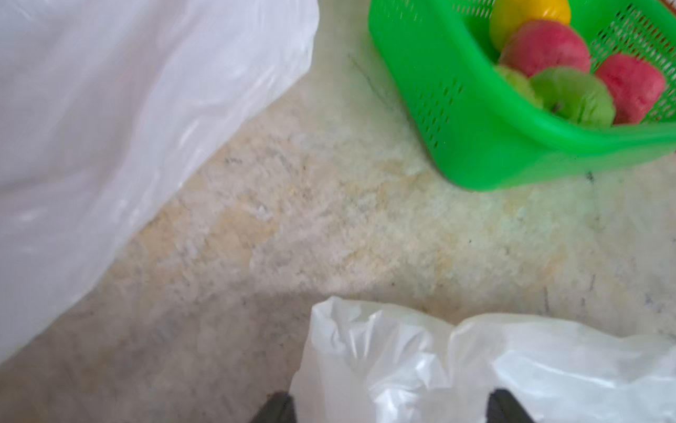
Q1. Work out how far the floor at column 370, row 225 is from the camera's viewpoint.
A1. about 0.221 meters

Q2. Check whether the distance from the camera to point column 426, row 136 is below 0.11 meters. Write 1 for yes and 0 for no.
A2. 0

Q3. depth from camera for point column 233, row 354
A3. about 0.168 meters

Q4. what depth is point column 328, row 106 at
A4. about 0.263 meters

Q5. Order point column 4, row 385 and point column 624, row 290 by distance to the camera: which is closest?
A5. point column 4, row 385

